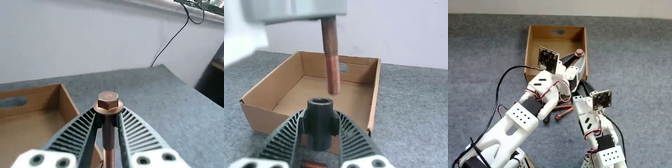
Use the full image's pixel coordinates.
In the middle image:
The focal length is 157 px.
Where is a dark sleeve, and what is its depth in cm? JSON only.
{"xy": [319, 122], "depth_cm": 11.2}
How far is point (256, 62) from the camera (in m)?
0.46
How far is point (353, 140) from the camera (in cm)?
9.1
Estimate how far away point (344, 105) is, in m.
0.29
